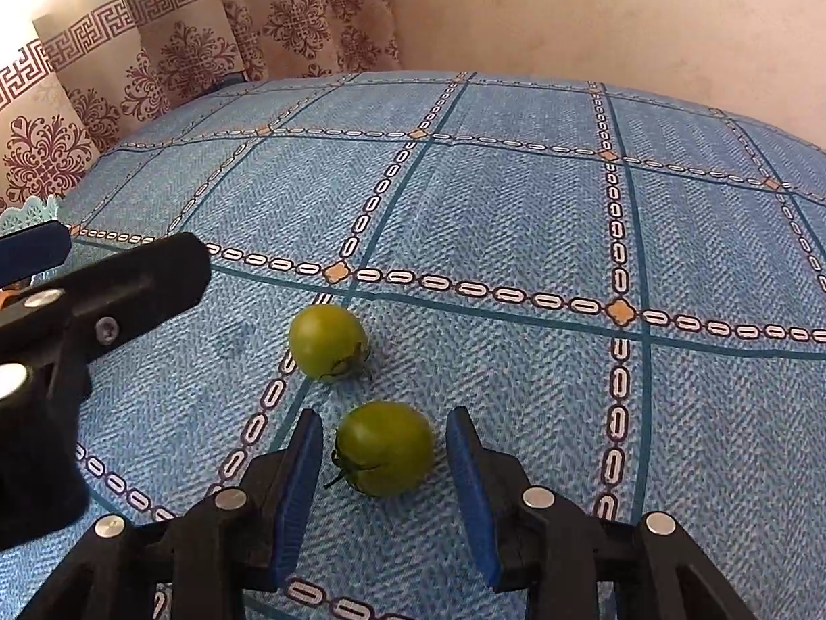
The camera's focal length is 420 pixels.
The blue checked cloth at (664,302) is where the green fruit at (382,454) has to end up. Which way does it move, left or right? right
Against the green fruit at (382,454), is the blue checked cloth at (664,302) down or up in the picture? up
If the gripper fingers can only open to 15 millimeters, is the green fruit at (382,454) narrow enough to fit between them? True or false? false
